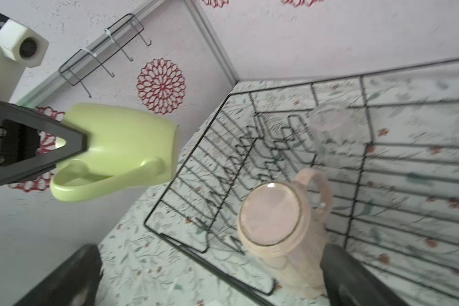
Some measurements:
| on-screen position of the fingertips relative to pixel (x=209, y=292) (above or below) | above |
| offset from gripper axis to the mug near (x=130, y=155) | 0.073 meters to the left, 0.031 meters down |
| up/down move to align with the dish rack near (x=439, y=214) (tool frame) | 0.134 meters down |
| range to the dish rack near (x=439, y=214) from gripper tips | 0.347 meters |
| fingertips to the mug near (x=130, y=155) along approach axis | 0.119 meters |
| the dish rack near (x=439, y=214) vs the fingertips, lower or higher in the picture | higher |
